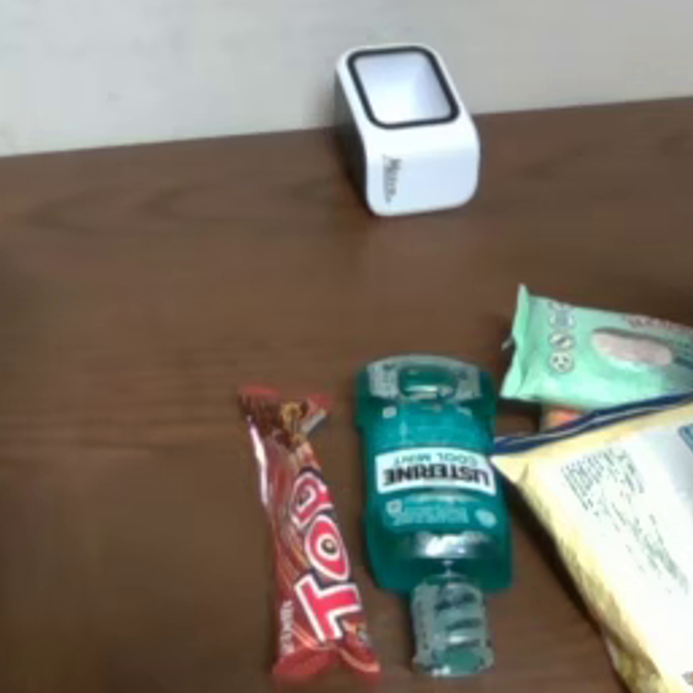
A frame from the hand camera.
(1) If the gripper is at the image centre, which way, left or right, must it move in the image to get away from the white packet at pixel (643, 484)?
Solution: Left.
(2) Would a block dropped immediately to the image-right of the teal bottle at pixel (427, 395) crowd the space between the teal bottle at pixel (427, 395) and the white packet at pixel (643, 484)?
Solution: Yes.
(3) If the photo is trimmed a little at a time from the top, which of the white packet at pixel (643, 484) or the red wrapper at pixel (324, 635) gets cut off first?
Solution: The white packet.
